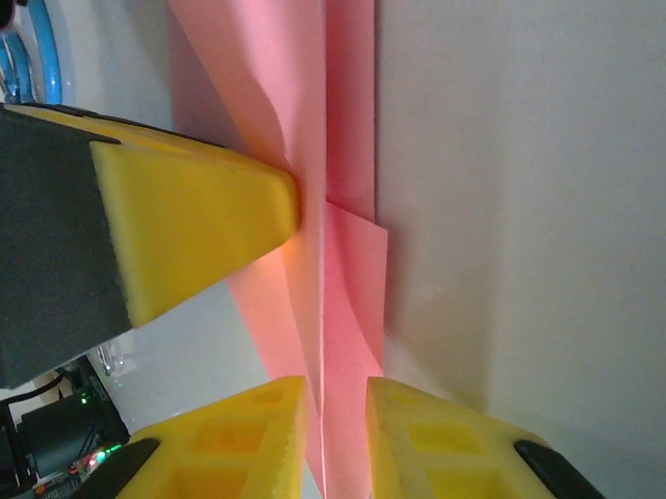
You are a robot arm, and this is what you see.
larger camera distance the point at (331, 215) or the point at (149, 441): The point at (331, 215)
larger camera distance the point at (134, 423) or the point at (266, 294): The point at (134, 423)
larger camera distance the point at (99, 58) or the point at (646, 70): The point at (99, 58)
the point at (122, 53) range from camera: 17.8cm
